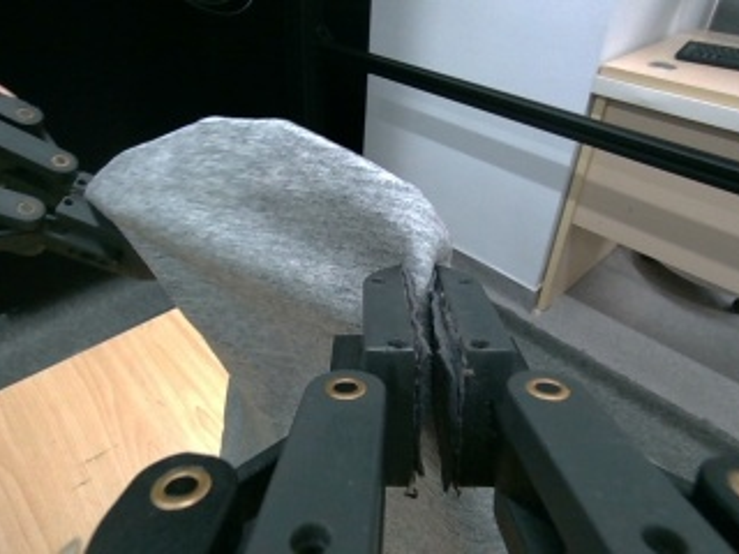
Please report the distance between the lens and the grey cloth located at column 257, row 231.
[A] 13.6 cm [B] 25.2 cm
A
Please report the distance between the lens and point column 409, row 333.
[A] 8.3 cm [B] 44.6 cm [C] 14.5 cm [D] 25.4 cm
A
Please report the distance between the lens and point column 472, row 432.
[A] 3.8 cm [B] 1.9 cm [C] 15.7 cm [D] 7.8 cm
D
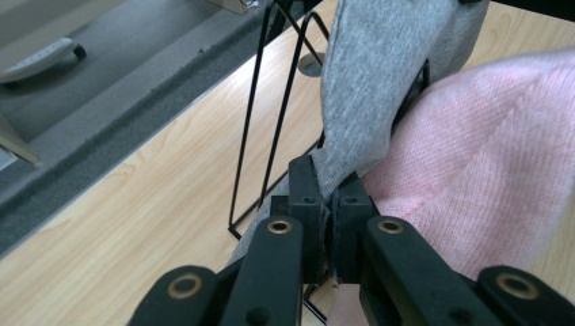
Please report the distance between the lens and the grey hat located at column 387, row 82.
[A] 8.8 cm [B] 14.7 cm
A
Please report the distance between the lens and point column 53, row 22.
[A] 156.2 cm [B] 96.1 cm
B
Please report the distance between the lens and point column 181, row 175.
[A] 201.2 cm [B] 109.1 cm [C] 59.2 cm [D] 32.1 cm
D
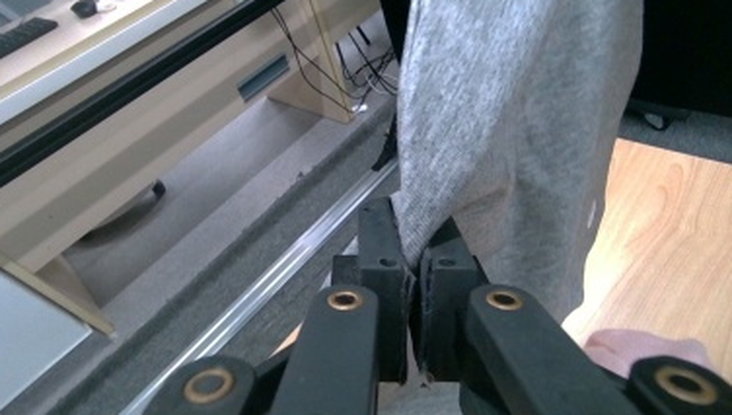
Please report the distance between the lens and the grey cloth located at column 509, row 100.
[A] 13.9 cm [B] 8.9 cm [C] 5.7 cm [D] 21.6 cm
B
Please report the distance between the lens and point column 351, row 119.
[A] 48.5 cm [B] 91.8 cm [C] 173.7 cm [D] 25.6 cm
C
Please report the distance between the lens and point column 335, row 326.
[A] 12.9 cm [B] 6.6 cm [C] 24.9 cm [D] 3.4 cm
B
